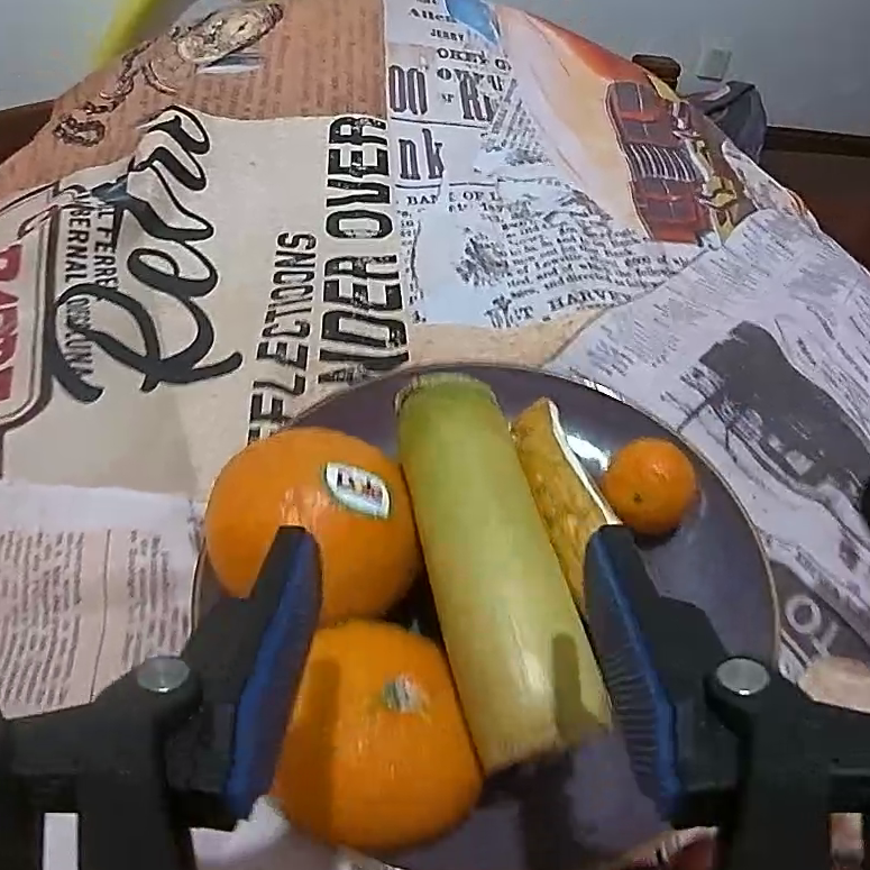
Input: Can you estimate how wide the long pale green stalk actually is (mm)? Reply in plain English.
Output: My estimate is 32 millimeters.
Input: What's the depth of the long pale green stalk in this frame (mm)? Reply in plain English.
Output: Roughly 160 millimeters.
